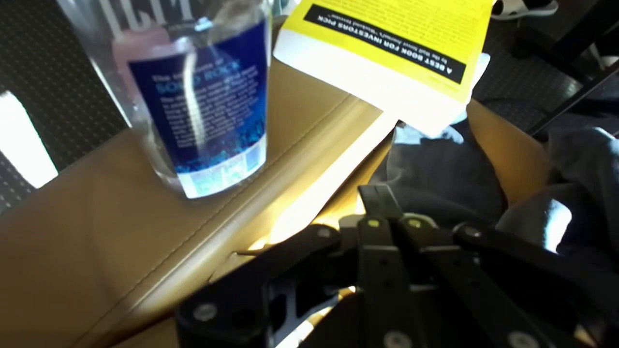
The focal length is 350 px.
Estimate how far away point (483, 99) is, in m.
1.23
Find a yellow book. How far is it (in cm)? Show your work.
Location: (392, 50)
Edges: (285, 22), (474, 71)
Span in pixels = √((474 - 285)² + (71 - 22)²) = 195 px
Physical span ≈ 13.7 cm
Depth = focal length · physical span / span in pixels = 350 · 13.7 / 195 = 24.6 cm
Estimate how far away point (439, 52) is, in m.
0.25
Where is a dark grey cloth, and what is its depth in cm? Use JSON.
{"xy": [435, 170], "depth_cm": 49.3}
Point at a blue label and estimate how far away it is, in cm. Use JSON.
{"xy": [203, 86], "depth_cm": 13.3}
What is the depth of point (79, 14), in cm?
11.9
